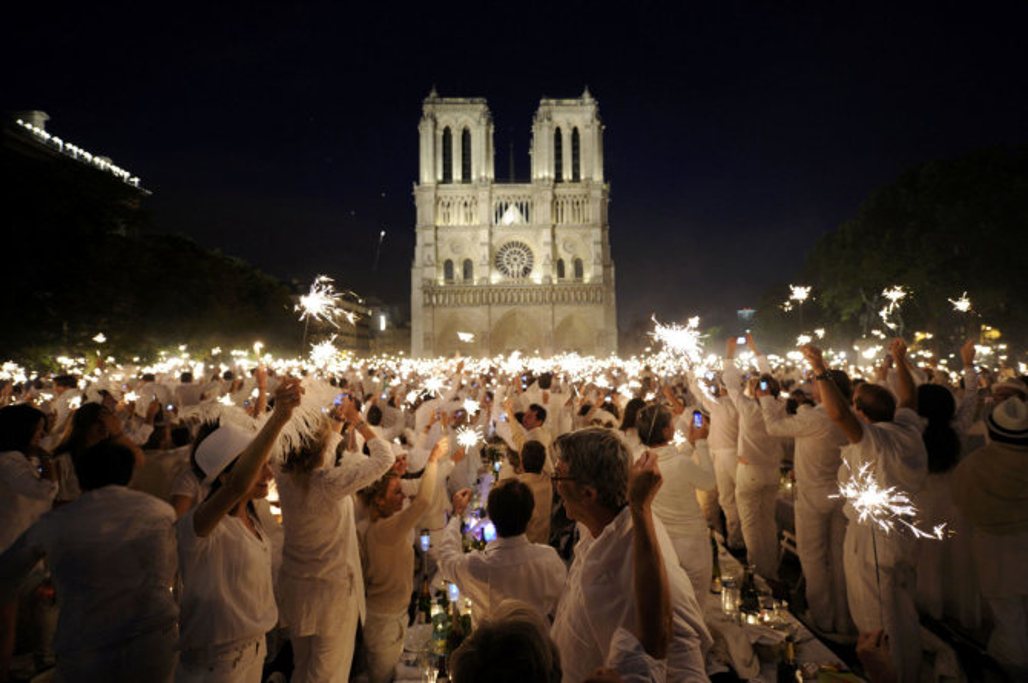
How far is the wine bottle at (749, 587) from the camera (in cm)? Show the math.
Edges: (749, 568), (749, 614)
Real size ≈ 31.9 cm
Size in pixels = 614 − 568 = 46 px
Focal length ≈ 560 px
Distance = focal length × real size ÷ size in pixels = 560 × 31.9 ÷ 46 = 388.3 cm
